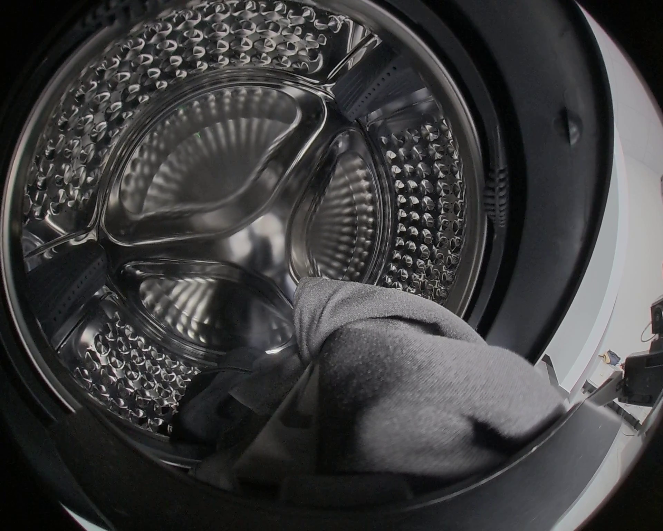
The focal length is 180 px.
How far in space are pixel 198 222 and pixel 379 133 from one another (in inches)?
12.32

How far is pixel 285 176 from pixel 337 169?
99mm

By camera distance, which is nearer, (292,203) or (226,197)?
(226,197)

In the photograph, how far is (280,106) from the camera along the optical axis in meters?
0.206

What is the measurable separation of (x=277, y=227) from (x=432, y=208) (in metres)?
0.246

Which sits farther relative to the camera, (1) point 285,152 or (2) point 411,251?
(2) point 411,251

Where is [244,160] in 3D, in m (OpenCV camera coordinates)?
(-0.116, -0.140, 0.206)

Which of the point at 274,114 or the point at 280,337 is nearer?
the point at 274,114

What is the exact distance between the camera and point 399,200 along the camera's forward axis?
319 millimetres

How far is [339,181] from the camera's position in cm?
29.3

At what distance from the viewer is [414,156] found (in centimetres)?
23.7

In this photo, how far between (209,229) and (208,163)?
90 mm

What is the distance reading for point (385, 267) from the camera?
372 mm

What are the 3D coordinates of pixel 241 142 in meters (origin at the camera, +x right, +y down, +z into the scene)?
(-0.123, -0.166, 0.200)

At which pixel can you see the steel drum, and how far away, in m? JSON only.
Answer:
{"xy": [208, 173], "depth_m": 0.193}

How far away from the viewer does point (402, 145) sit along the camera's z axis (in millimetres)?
241

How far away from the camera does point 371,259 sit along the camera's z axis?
382 mm

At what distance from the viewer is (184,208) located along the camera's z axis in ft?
0.626
